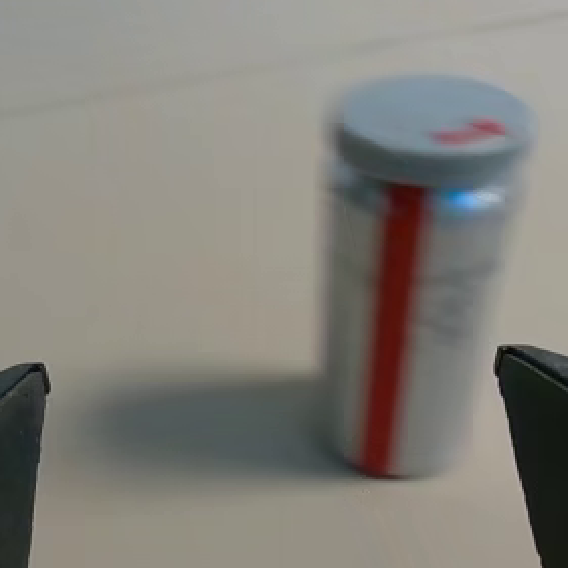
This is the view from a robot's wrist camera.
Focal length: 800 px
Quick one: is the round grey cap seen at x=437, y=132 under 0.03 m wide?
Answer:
No.
